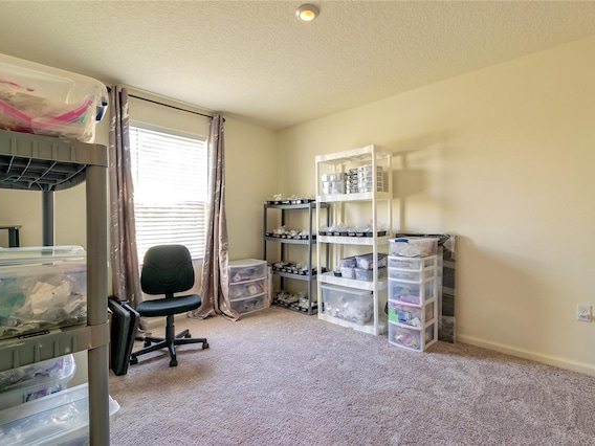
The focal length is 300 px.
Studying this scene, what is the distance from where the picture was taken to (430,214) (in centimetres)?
294

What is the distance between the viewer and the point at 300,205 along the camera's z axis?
3695 mm

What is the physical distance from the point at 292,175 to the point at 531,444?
3578 millimetres

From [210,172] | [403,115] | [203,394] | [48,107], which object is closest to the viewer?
[48,107]

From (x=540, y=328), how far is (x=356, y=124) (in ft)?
8.73

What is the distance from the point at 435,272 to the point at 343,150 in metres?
1.81

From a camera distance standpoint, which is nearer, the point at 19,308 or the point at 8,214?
the point at 19,308

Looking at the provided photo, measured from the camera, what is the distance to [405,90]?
306cm

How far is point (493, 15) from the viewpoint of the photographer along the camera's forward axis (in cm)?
189

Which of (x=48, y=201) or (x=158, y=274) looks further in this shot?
(x=158, y=274)

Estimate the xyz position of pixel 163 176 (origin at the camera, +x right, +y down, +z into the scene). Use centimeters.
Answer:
(-148, -52, 342)

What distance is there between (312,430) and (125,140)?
292 cm

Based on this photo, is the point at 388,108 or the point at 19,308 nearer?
the point at 19,308

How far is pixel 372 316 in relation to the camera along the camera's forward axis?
10.4 ft

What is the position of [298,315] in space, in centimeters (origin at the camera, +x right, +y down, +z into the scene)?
(1, 110, 357)

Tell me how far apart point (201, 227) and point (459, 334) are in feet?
9.96

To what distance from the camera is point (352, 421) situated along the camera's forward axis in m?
1.69

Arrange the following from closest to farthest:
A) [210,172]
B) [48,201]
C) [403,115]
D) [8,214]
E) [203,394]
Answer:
[48,201], [203,394], [8,214], [403,115], [210,172]

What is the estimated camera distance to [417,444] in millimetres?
1508

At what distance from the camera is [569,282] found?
220 cm

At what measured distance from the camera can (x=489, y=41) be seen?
7.11 ft

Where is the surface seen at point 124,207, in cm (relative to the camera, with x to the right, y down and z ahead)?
(-167, -15, 298)

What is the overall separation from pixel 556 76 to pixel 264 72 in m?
2.35
